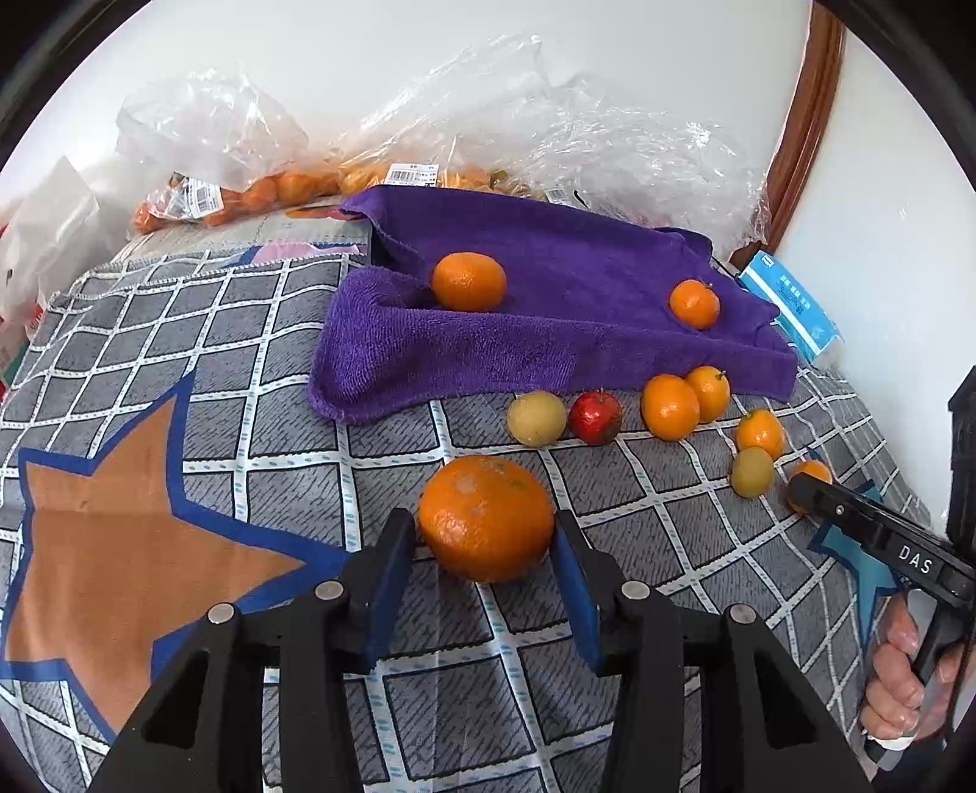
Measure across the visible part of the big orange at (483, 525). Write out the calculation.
Real span ≈ 3.8 cm
Edges: (471, 580), (499, 458)
Span in the image = √((499 - 471)² + (580 - 458)²) = 125 px
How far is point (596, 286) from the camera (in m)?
0.27
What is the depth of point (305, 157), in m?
0.30
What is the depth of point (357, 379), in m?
0.14
